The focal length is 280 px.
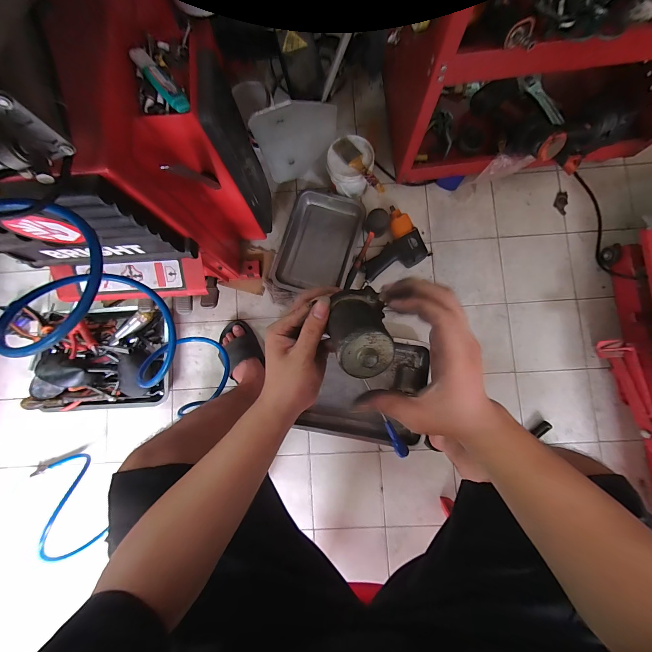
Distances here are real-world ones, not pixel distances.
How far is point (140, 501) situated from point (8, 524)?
1035 mm

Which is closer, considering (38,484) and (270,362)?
(270,362)

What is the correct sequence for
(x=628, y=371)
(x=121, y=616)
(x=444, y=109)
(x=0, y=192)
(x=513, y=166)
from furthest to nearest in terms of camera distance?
(x=444, y=109) → (x=513, y=166) → (x=628, y=371) → (x=0, y=192) → (x=121, y=616)

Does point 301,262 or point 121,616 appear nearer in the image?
point 121,616

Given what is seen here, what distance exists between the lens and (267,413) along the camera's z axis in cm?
29.1

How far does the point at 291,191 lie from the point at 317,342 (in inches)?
30.99

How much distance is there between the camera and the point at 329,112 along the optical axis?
0.551m

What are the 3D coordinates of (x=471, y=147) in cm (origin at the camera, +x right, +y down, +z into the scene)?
(41.7, -51.2, 81.6)

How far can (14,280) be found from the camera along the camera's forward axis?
3.187 ft

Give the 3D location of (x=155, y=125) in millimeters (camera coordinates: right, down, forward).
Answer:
(-252, -298, 421)

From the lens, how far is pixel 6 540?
2.870ft

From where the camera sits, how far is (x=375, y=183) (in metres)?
0.739

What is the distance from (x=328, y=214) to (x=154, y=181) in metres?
0.524

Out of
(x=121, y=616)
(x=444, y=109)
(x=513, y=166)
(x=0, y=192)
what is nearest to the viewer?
(x=121, y=616)

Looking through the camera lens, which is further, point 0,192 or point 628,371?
point 628,371

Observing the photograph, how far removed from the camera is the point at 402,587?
0.350 metres

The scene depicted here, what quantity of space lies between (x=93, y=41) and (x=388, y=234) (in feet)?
2.269

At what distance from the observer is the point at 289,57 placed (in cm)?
56.3

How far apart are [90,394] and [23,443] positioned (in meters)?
0.458

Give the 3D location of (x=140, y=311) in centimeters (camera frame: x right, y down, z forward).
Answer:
(-52.5, -4.2, 80.6)

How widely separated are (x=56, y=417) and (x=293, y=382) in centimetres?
130.7

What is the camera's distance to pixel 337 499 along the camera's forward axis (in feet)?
2.677

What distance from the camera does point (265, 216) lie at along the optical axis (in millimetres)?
758
